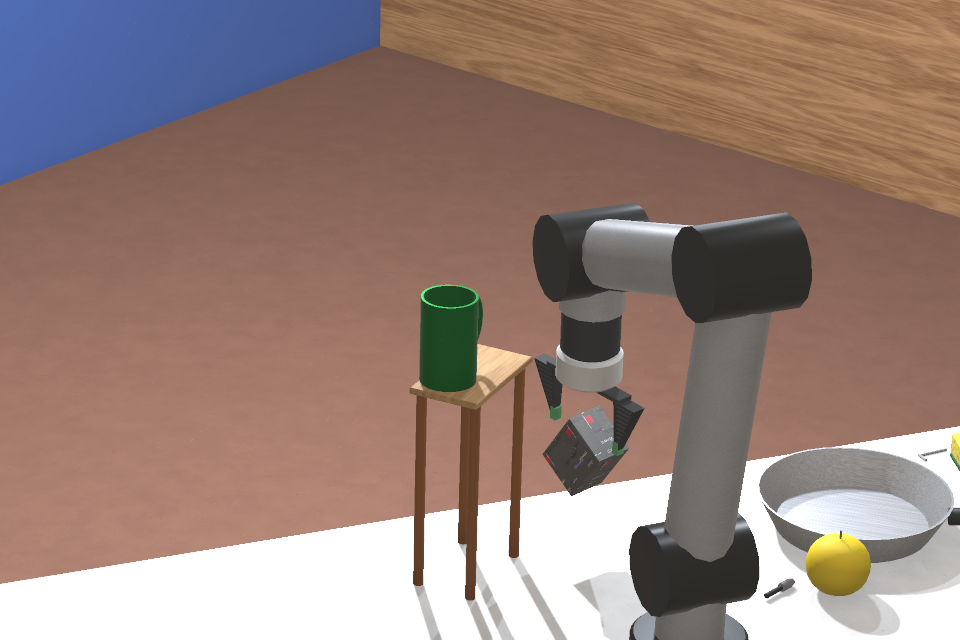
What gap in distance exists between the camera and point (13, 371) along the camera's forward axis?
18.699 ft

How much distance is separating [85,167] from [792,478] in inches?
137.27

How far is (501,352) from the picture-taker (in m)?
3.292

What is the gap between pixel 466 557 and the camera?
3265 mm

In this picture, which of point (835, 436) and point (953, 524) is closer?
point (953, 524)

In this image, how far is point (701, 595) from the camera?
10.125ft

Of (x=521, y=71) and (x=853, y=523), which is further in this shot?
(x=521, y=71)

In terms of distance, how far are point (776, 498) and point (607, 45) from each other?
12.081 ft

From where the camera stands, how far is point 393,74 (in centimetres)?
736.0

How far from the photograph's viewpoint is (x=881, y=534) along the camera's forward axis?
11.307 ft

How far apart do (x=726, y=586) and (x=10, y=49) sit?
3.776m

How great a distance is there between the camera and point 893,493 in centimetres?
354.0

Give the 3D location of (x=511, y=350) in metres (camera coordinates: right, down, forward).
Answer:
(0.065, 0.063, 5.850)

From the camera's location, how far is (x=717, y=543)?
3.068m

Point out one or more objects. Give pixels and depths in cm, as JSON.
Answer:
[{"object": "pan", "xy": [856, 500], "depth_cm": 352.5}]

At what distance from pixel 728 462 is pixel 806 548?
0.434 metres

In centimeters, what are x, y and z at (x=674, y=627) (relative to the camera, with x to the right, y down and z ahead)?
(21.4, 33.9, 312.2)

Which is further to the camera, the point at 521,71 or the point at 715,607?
the point at 521,71
